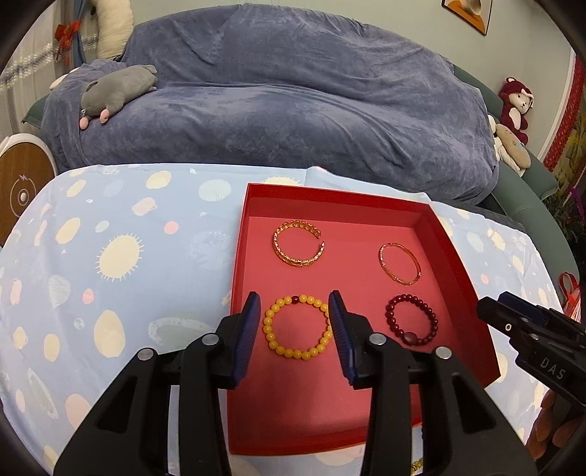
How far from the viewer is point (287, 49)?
0.80 metres

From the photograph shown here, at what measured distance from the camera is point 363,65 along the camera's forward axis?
844 mm

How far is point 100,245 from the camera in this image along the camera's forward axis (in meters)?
0.21

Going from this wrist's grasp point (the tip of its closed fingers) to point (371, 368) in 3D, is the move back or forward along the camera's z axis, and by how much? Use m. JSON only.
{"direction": "back", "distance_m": 0.064}

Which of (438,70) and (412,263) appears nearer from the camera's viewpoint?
(412,263)

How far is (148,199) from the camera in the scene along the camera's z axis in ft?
0.88

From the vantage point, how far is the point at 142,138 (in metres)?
0.61

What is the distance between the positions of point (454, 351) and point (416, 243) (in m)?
0.16

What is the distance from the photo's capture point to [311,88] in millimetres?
886

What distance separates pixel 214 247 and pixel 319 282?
0.385ft

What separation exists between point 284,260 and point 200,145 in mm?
620

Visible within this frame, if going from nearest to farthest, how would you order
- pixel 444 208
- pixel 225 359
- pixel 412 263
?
1. pixel 225 359
2. pixel 412 263
3. pixel 444 208

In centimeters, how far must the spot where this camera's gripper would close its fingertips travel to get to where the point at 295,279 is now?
9.3

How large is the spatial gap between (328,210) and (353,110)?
695 millimetres

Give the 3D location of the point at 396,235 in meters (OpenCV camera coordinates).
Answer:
(0.140, -0.004, 0.285)

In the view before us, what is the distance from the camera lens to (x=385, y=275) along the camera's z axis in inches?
9.49

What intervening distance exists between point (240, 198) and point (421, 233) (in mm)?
255

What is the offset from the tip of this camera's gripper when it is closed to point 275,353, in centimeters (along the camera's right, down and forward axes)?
(-1.4, 6.2, 4.1)

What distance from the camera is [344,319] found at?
0.305 feet

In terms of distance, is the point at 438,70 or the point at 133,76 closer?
the point at 133,76

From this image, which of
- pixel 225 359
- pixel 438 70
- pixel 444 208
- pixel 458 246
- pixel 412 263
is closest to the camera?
pixel 225 359

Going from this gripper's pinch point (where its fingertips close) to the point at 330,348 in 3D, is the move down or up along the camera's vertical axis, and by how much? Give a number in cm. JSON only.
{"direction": "down", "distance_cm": 6.2}

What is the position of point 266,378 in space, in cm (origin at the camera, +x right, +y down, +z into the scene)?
(-2.2, 11.4, 15.6)

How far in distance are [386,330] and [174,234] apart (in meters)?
0.25

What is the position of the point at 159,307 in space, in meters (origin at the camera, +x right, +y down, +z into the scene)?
(-0.126, 0.066, 0.179)

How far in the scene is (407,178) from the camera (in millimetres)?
787

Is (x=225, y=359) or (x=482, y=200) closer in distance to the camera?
(x=225, y=359)
